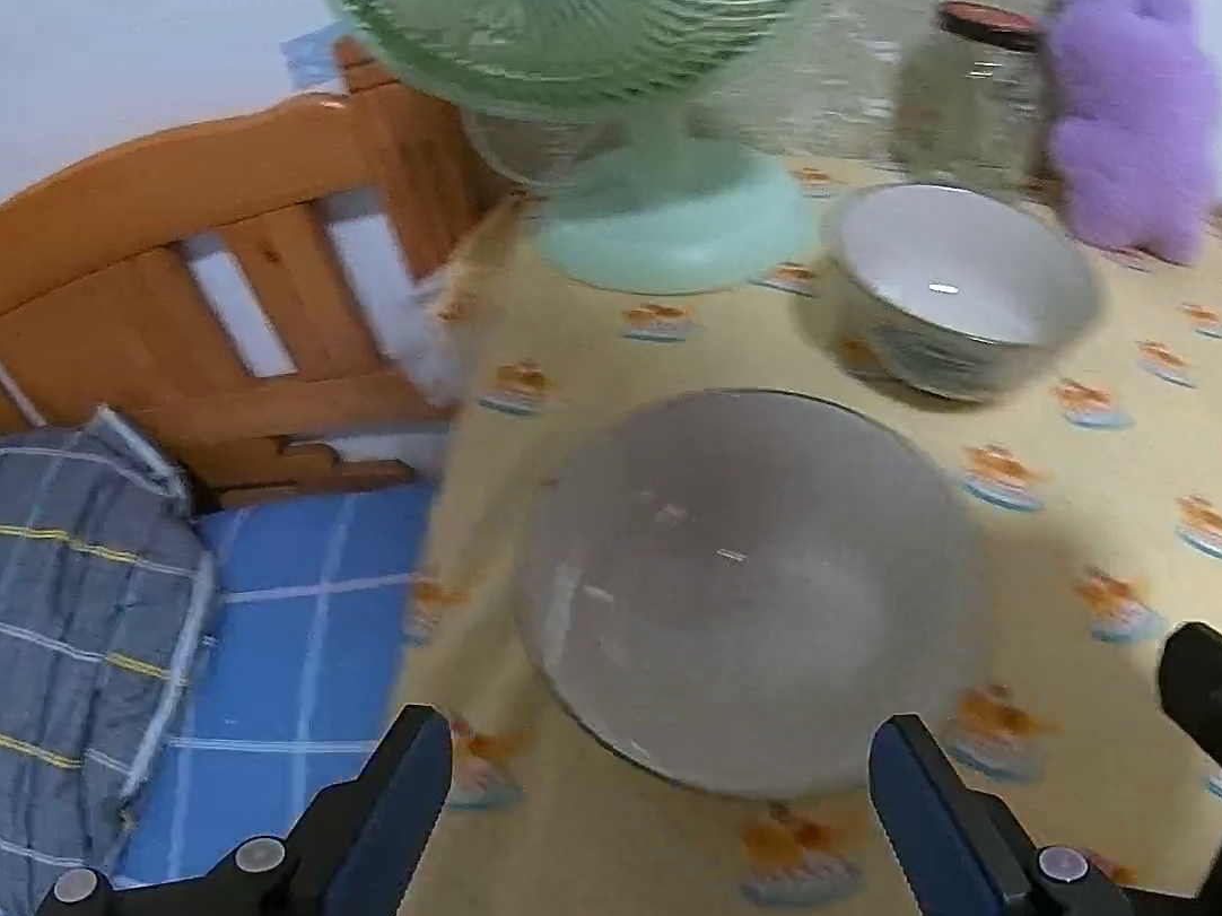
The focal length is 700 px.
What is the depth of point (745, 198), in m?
0.381
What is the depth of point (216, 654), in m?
0.587
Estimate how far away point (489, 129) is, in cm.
44.8
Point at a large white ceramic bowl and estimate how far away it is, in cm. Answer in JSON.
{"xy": [752, 578], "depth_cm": 21.7}
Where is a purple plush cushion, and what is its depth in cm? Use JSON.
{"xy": [1135, 78], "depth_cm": 29.3}
